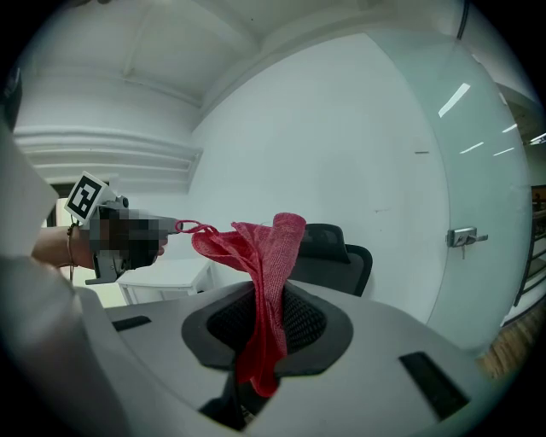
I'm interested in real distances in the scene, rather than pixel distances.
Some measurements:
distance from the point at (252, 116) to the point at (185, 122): 1468 mm
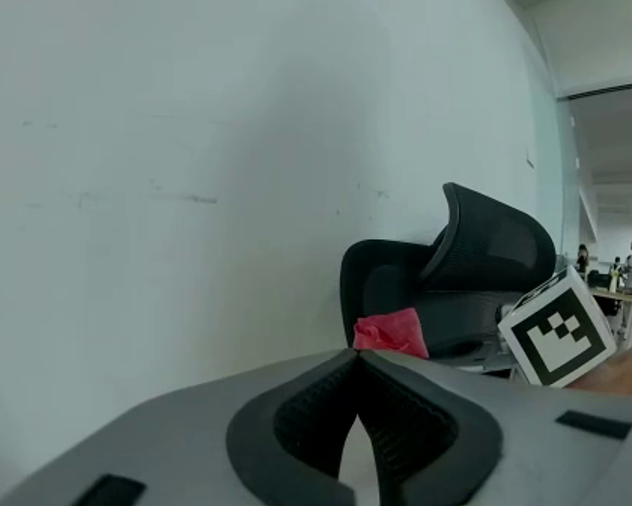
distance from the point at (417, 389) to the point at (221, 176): 301 mm
